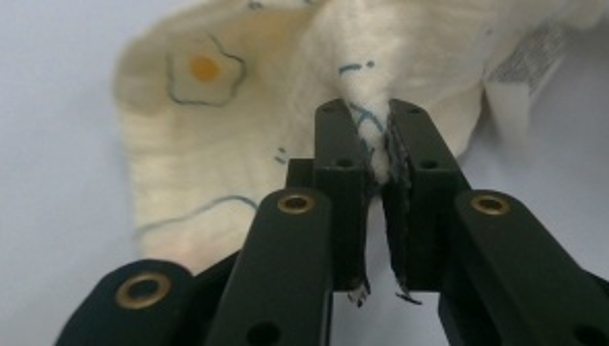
Measured from the camera, pixel [605, 75] is 16.4 cm away.
Between the fabric @ [385, 25] and pixel [79, 206], the lens is nearest to the fabric @ [385, 25].
A string stretched from the fabric @ [385, 25] to pixel [605, 75] would measure 11.6 cm.
Pixel [282, 241] sits 6.7 cm from the camera.
Judging by eye, pixel [577, 248] is 13.3 cm from the camera.
The distance from the camera to pixel [268, 75] is 12.6 cm.
